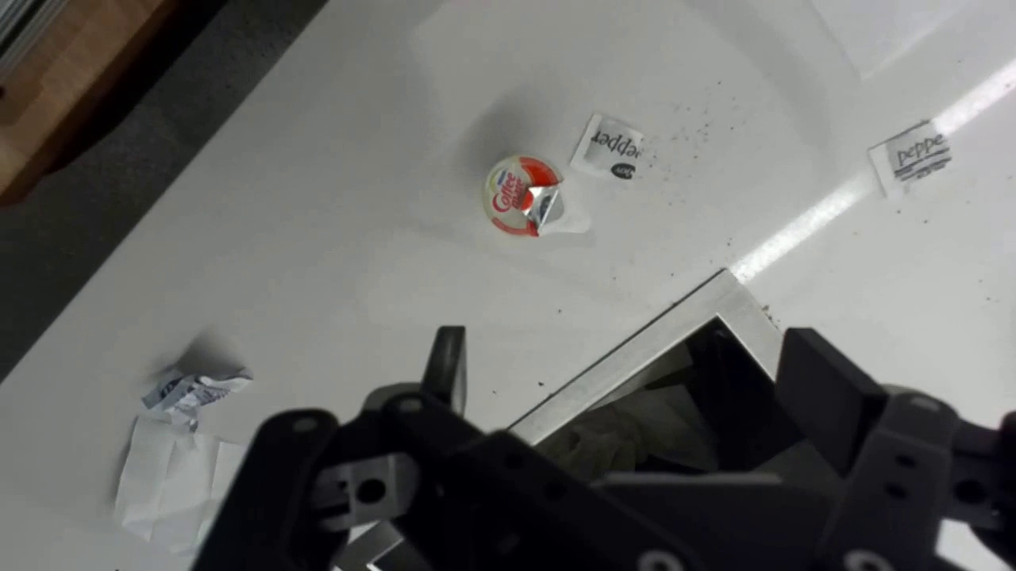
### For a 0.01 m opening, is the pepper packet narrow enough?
No.

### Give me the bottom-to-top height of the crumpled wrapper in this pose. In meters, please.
0.017 m.

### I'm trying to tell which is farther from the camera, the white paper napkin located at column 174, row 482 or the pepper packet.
The white paper napkin.

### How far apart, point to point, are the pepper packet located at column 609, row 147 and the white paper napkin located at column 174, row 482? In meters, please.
0.306 m.

